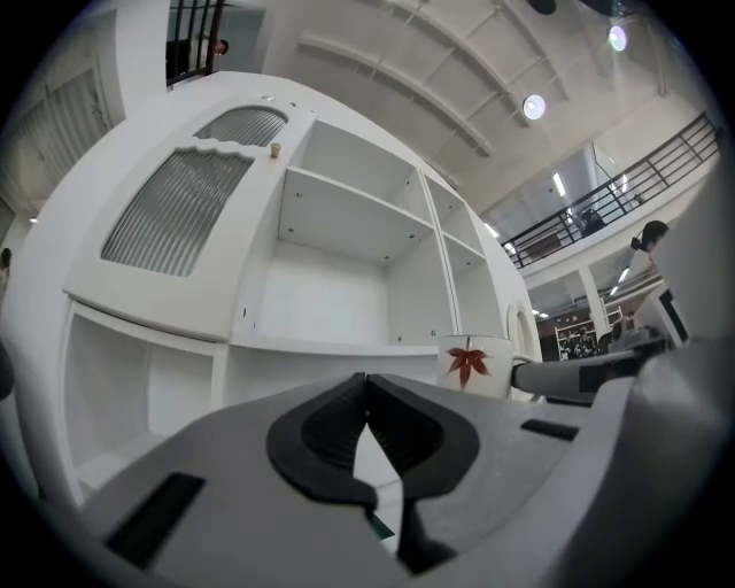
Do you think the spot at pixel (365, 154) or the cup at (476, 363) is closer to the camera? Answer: the cup at (476, 363)
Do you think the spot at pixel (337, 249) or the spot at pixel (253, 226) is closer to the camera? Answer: the spot at pixel (253, 226)
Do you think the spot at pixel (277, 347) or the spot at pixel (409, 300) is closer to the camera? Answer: the spot at pixel (277, 347)
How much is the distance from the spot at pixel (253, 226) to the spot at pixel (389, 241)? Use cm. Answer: about 38.5 cm
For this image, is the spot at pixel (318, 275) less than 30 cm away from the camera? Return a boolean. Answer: false
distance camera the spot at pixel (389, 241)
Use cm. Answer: about 51.3 cm
